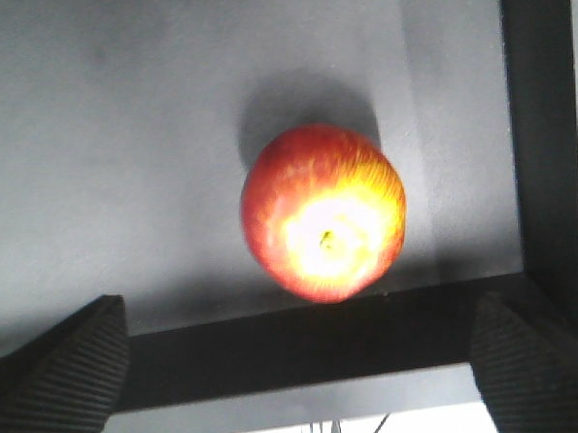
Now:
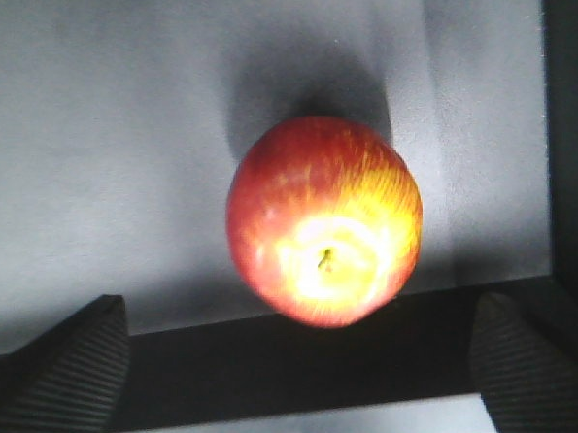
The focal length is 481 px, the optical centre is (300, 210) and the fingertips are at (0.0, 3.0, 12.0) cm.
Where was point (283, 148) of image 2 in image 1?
[290, 146]
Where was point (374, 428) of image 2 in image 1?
[369, 399]
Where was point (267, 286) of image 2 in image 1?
[276, 262]
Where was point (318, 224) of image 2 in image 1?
[319, 206]
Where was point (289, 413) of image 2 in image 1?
[293, 386]
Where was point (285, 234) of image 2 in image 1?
[292, 215]
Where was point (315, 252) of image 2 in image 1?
[316, 234]
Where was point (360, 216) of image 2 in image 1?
[354, 199]
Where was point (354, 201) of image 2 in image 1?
[349, 188]
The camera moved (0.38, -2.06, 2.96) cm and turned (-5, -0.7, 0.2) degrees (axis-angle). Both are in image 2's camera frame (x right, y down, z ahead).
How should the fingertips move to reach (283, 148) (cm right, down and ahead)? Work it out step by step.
Match in image 1: (290, 146)
Lens distortion: small
Without the rotation = (290, 146) rotated by (5, 0.7, -0.2) degrees = (295, 103)
Disparity in y = 103 - 148 = -45 px
Pixels from centre = 103 - 210 = -107 px
Depth = (focal length * move down - pixels from centre * move ahead) / disparity = (481 * (-2.06) - (-107) * 2.96) / (-45) = (-990.86 - (-316.72)) / (-45) = -674.14 / (-45) = 15.0 cm
Right of the camera = (x - centre x) * depth / focal length = (283 - 300) * 15.0 / 481 = -0.5 cm
Down from the camera = (y - centre y) * depth / focal length = (148 - 210) * 15.0 / 481 = -1.9 cm
From the fingertips = (right, down, depth) - fingertips = (-0.5, -1.9, 15.0) - (0.0, 3.0, 12.0) = (-0.5, -4.9, 3.0) cm
Is that point where the fingertips would close? no
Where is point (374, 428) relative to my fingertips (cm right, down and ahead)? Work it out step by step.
Match in image 1: (369, 399)
Lens distortion: small
Without the rotation = (369, 399) rotated by (5, 0.7, -0.2) degrees = (373, 352)
Disparity in y = 352 - 428 = -76 px
Pixels from centre = 352 - 210 = 142 px
Depth = (focal length * move down - pixels from centre * move ahead) / disparity = (481 * (-2.06) - 142 * 2.96) / (-76) = (-990.86 - 420.32) / (-76) = -1411.18 / (-76) = 18.6 cm
Right of the camera = (x - centre x) * depth / focal length = (374 - 300) * 18.6 / 481 = 2.9 cm
Down from the camera = (y - centre y) * depth / focal length = (428 - 210) * 18.6 / 481 = 8.4 cm
From the fingertips = (right, down, depth) - fingertips = (2.9, 8.4, 18.6) - (0.0, 3.0, 12.0) = (2.9, 5.4, 6.6) cm
Is that point where the fingertips would close? no
